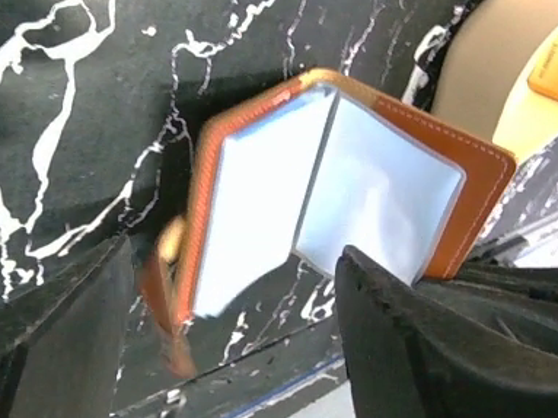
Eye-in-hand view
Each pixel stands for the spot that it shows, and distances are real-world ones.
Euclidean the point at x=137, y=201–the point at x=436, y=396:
156 millimetres
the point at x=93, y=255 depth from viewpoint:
125 millimetres
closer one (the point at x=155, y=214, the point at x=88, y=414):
The point at x=88, y=414
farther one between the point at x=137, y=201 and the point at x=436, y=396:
The point at x=137, y=201
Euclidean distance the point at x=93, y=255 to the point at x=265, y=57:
112 millimetres
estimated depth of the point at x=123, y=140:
186 millimetres
